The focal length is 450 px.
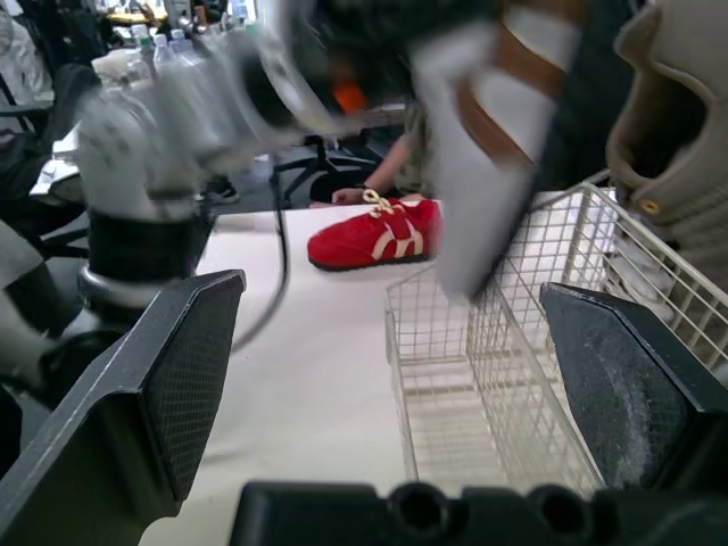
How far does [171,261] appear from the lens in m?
0.250

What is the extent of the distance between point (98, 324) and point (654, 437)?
0.889ft

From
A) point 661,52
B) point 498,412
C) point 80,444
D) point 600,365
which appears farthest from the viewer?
point 498,412

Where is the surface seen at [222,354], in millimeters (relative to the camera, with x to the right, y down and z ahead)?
(-28, 15, 86)

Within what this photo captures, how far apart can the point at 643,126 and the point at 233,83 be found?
21.8cm

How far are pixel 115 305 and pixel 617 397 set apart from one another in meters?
0.253

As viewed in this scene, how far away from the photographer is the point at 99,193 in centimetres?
22.5

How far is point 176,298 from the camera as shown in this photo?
0.077 metres

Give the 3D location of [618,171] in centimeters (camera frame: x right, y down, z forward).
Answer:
(14.6, -6.0, 25.3)

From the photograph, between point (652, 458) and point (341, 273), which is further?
point (341, 273)

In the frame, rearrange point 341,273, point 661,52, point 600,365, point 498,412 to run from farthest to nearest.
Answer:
point 341,273 → point 498,412 → point 661,52 → point 600,365

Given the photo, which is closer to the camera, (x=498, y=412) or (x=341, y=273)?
(x=498, y=412)

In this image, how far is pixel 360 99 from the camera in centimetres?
18.0

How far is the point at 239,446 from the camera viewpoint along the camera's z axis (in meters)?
0.339

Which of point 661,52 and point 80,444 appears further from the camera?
point 661,52

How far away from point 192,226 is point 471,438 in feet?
0.789

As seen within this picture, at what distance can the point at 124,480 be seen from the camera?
0.199 ft

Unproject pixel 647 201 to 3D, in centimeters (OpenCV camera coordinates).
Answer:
(14.8, -3.9, 23.0)

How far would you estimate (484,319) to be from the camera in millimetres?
367

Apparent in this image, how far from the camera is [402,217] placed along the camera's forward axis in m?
0.511

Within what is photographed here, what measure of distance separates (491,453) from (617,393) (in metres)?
0.266

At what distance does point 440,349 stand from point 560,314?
31.0 cm

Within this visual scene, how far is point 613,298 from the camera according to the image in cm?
8.1
